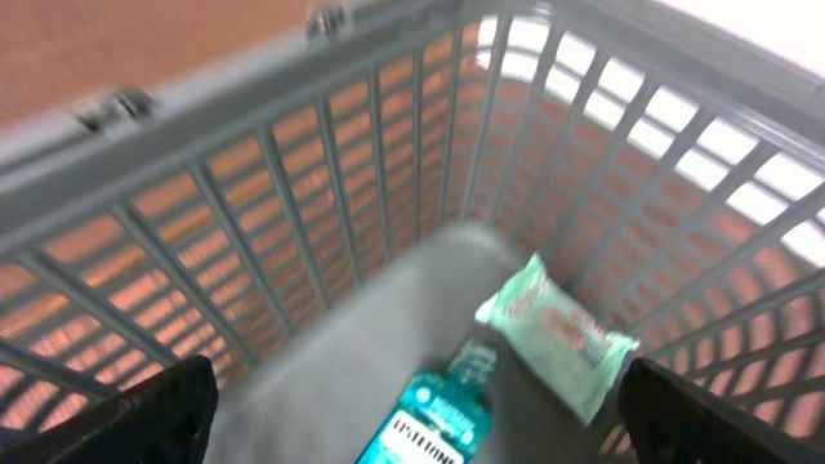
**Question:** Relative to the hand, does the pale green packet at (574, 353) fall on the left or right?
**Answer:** For the pale green packet at (574, 353), it's right.

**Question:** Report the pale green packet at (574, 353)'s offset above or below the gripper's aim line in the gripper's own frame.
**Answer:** Shift 166 millimetres down.

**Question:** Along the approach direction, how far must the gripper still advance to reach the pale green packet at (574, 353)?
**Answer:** 192 millimetres forward.

